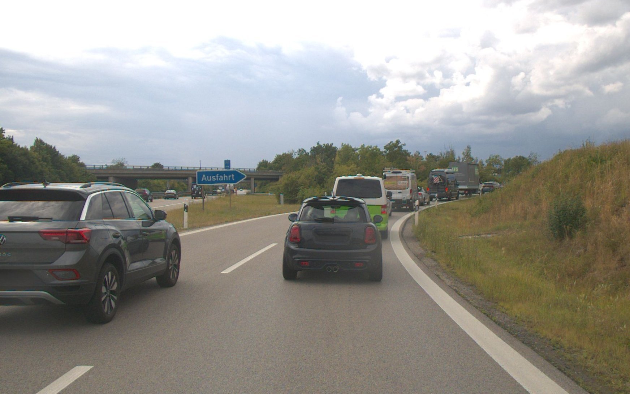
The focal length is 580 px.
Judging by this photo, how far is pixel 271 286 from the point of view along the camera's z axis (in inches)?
376

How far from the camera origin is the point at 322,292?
8.91 m

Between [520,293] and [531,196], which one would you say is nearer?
[520,293]

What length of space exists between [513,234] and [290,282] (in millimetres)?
10685

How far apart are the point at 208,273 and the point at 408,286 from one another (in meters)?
3.81

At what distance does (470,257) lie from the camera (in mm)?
12164

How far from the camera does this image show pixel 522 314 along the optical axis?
748 centimetres

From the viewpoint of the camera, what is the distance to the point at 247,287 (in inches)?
367

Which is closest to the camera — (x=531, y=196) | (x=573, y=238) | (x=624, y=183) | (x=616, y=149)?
(x=573, y=238)

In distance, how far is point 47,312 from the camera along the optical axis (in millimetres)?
5523

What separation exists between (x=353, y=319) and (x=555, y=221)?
10837 millimetres

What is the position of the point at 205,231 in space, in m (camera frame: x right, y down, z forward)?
(-3.94, 1.16, 20.95)

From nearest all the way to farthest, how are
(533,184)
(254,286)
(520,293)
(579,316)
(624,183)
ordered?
(579,316), (520,293), (254,286), (624,183), (533,184)

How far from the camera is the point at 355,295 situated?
866 centimetres

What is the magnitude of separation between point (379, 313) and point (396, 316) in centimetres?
24

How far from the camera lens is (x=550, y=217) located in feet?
53.0

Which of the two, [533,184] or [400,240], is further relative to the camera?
[533,184]

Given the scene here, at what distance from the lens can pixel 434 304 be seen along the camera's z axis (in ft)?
26.1

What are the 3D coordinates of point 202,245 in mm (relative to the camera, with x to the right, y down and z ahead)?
(-3086, 1270, 16072)

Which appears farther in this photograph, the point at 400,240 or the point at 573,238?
the point at 400,240

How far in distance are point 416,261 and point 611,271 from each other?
13.1 feet

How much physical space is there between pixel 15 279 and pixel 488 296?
251 inches

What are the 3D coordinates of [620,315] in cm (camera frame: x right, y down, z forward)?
(371, 137, 704)
